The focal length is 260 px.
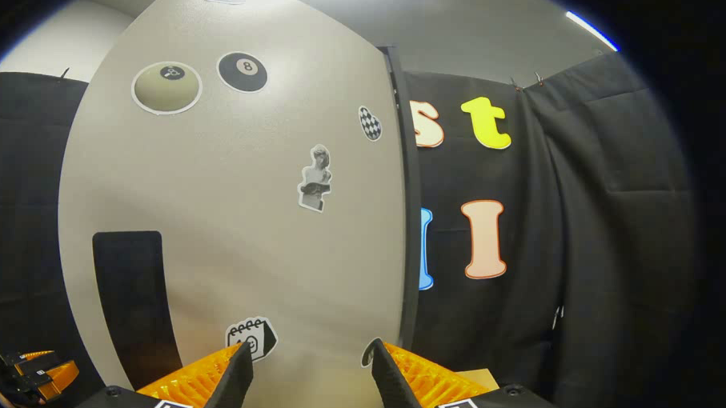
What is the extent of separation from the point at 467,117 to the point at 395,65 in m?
0.71

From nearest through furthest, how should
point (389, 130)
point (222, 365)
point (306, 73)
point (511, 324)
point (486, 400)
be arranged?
point (486, 400)
point (222, 365)
point (306, 73)
point (389, 130)
point (511, 324)

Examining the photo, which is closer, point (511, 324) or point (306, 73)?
point (306, 73)

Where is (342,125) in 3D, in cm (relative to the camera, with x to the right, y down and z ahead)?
(-1.7, -9.1, 24.9)

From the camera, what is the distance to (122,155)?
0.09m

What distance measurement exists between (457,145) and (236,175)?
922 millimetres

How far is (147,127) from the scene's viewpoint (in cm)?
10.1

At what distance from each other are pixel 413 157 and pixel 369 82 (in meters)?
0.13

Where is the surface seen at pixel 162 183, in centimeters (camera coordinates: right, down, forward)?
(-10.7, -1.7, 10.9)

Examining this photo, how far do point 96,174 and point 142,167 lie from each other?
0.093 ft

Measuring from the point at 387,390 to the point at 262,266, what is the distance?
120mm

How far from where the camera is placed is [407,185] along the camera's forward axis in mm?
332

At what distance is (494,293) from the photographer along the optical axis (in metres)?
0.79

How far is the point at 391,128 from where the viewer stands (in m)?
0.33

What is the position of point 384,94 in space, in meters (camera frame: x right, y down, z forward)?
(0.037, -0.176, 0.335)

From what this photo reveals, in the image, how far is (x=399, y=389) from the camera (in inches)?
3.36

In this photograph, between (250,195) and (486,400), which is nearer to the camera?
(486,400)

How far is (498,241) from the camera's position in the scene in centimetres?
83.2

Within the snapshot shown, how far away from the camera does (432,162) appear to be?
89.9 cm

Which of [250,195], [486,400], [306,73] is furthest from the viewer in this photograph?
[306,73]

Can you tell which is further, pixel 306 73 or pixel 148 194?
pixel 306 73

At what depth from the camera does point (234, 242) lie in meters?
0.14

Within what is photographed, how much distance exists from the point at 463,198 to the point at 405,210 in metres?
0.62
